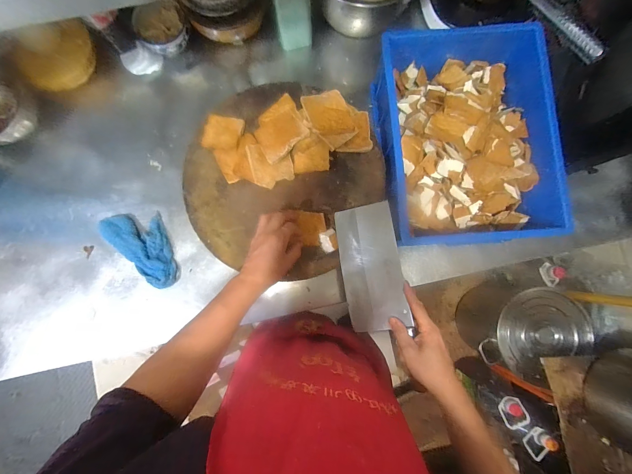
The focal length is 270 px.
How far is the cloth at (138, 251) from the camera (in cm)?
61.3
